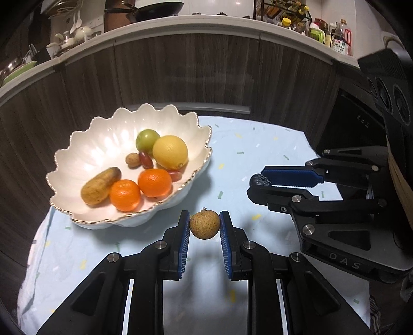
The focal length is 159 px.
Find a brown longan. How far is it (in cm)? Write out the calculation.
Pixel: (204, 224)
Edges: (192, 233), (218, 215)
Apparent size = √((218 - 192)² + (233 - 215)²) = 32 px
Physical size ≈ 2.3 cm
Distance from the camera = focal length × physical size / apparent size = 159 × 2.3 / 32 = 11.4 cm
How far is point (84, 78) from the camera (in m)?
0.498
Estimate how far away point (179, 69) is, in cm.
52.2
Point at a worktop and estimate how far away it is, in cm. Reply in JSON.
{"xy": [258, 144], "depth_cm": 33.6}
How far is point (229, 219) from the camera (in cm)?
10.6
